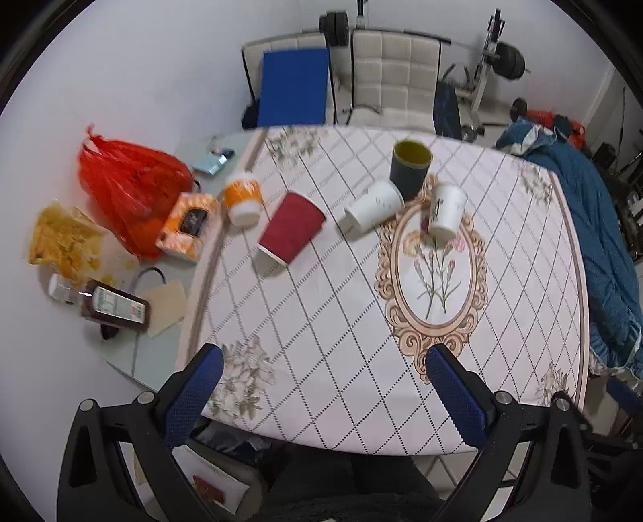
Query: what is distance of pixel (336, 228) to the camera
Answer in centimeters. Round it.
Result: I'd estimate 47 centimeters.
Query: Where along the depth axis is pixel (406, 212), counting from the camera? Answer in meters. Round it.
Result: Roughly 0.47 meters from the viewpoint.
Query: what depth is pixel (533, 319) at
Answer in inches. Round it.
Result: Looks like 14 inches.
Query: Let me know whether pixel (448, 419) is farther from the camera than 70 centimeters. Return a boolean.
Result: false
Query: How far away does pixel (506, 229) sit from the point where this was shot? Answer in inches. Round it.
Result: Maybe 17 inches.
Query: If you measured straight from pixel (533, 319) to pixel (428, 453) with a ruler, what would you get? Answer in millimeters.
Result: They're about 334 millimeters apart.
